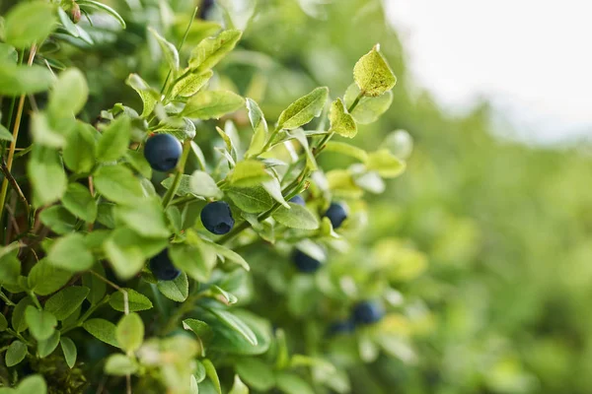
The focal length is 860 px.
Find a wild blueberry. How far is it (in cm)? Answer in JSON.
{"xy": [163, 152], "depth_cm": 18.2}
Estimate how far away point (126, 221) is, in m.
0.161
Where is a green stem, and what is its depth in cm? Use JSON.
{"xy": [179, 173], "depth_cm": 17.6}
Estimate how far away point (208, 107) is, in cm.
18.1
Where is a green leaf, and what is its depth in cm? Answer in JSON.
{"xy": [212, 104], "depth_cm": 18.0}
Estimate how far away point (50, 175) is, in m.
0.164
